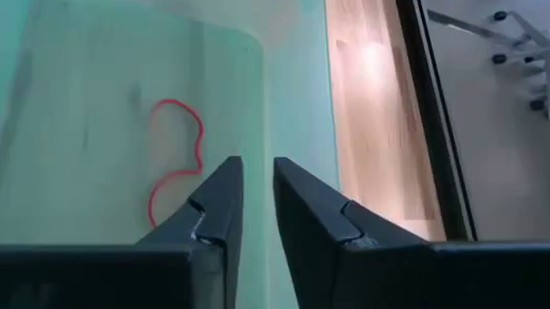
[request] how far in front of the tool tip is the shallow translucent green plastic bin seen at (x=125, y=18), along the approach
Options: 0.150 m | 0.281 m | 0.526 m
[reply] 0.150 m
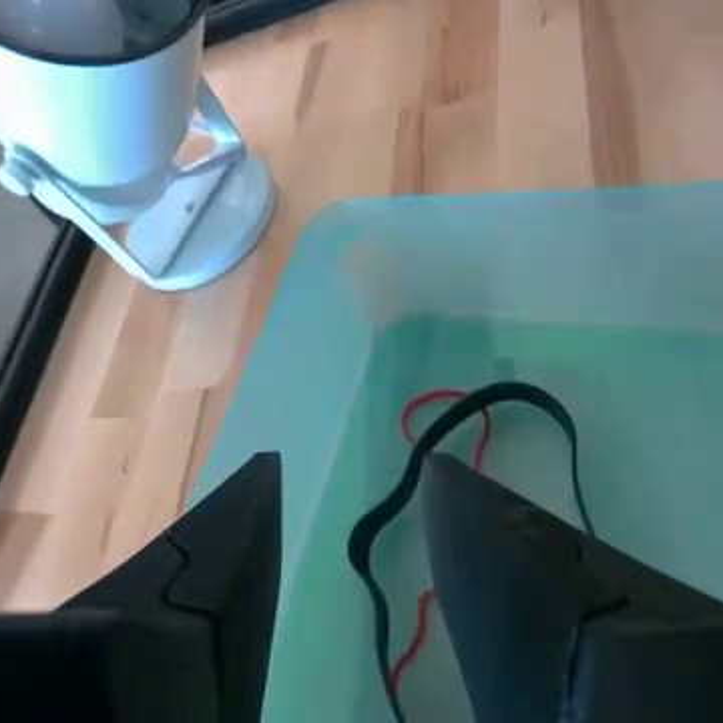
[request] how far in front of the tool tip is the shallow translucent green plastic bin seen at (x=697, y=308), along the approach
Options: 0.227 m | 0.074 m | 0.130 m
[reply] 0.130 m
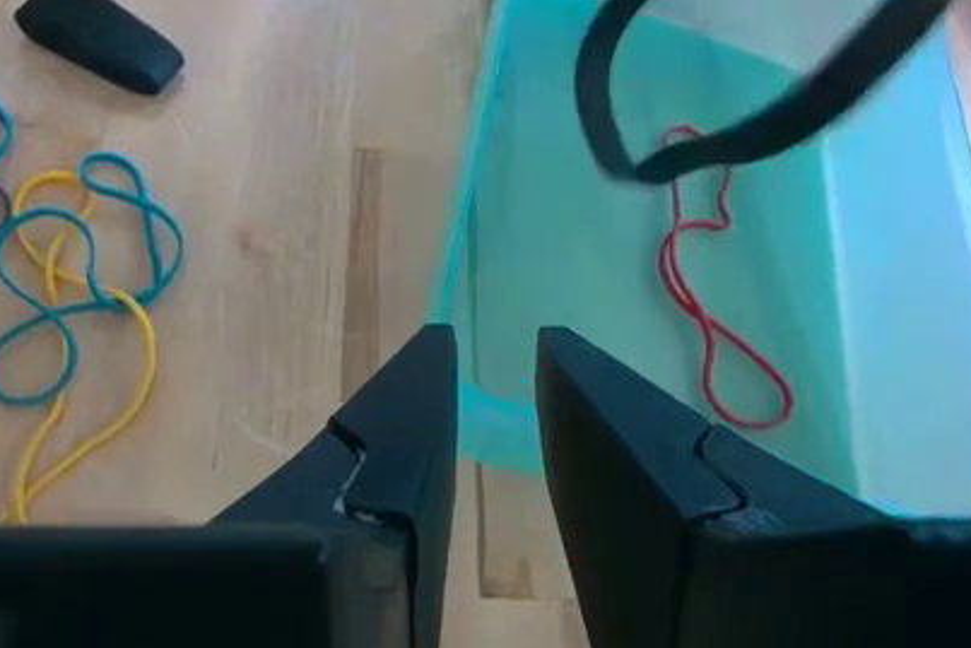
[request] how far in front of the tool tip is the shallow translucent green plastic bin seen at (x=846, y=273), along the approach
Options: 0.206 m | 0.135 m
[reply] 0.206 m
